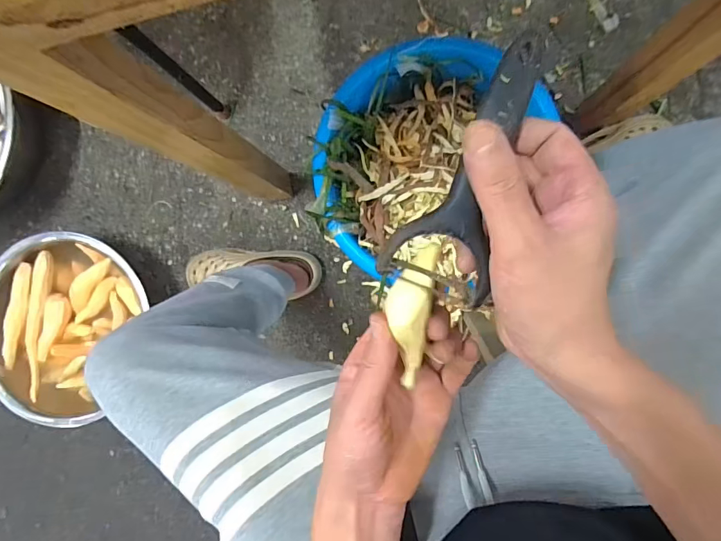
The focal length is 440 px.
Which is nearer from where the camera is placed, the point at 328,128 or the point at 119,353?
the point at 119,353

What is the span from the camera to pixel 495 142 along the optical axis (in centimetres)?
21.0

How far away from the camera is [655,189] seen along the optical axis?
1.388 ft

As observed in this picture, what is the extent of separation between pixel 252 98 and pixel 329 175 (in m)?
0.47

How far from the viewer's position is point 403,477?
0.973 feet

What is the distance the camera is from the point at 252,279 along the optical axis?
74.5 cm

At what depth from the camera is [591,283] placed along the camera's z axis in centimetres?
21.0

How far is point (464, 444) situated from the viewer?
15.26 inches

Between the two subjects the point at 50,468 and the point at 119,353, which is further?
the point at 50,468

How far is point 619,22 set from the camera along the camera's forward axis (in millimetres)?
867

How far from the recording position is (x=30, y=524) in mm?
1032

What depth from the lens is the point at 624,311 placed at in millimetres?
384

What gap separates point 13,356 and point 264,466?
0.83 metres

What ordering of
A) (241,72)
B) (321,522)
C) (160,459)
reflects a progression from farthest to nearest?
(241,72)
(160,459)
(321,522)

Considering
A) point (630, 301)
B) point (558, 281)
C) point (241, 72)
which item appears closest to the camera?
point (558, 281)

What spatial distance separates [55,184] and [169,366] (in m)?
0.83

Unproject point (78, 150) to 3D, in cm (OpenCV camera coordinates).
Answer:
(-64.7, -27.7, 100.6)

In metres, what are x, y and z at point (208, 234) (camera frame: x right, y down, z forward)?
(-0.338, -0.081, 0.976)

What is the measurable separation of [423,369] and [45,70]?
14.16 inches

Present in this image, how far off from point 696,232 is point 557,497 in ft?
0.81

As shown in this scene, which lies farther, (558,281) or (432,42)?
(432,42)

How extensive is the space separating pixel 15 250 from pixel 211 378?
2.499 feet

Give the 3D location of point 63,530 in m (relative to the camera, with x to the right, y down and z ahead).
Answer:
(-0.693, 0.608, 1.025)
